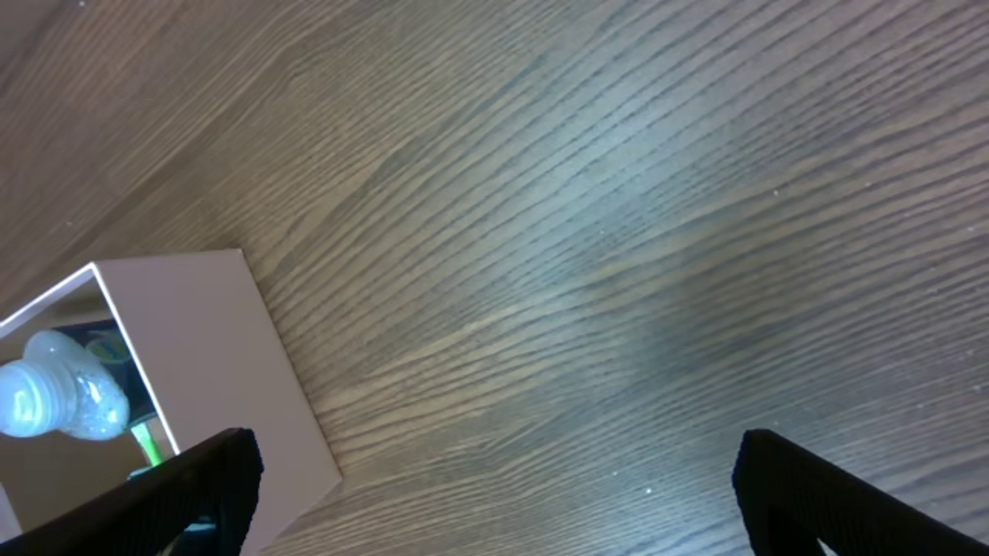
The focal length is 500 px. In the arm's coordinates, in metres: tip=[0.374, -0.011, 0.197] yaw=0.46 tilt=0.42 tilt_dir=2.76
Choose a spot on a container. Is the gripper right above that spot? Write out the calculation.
Container: at (234, 355)
Spot straight below the gripper: (593, 296)
Offset right in the image ≈ -0.223 m
Offset up in the image ≈ -0.044 m
Image right, in the arm's axes = (cos(yaw), sin(yaw)) = (cos(0.46), sin(0.46)) = (0.896, 0.444)
Image up, in the arm's axes = (-sin(yaw), cos(yaw)) = (-0.444, 0.896)
Move = offset right × image right + offset up × image up = -0.223 × (0.896, 0.444) + (-0.044) × (-0.444, 0.896) = (-0.180, -0.138) m
Target = tip + move = (0.374, -0.011) + (-0.180, -0.138) = (0.194, -0.149) m
Length of the move = √((-0.180)² + (-0.138)²) = 0.227 m
Lined up (within 0.02 m)? 0.227 ≥ 0.02, so no
